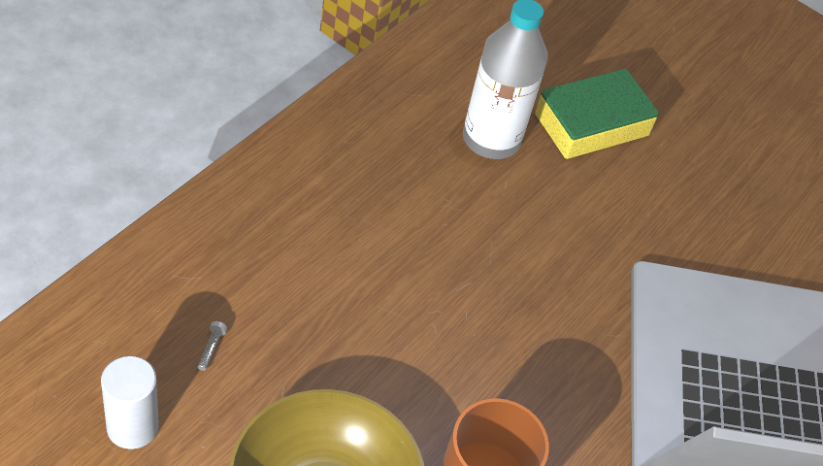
From the viewpoint of this photo, the bottle @ [507, 83] is 123.1 cm away.
The photo places the spot at [341, 391] at a depth of 107.3 cm.
The estimated distance from the cylinder @ [130, 402] to the sponge @ [596, 113] is 59.7 cm.
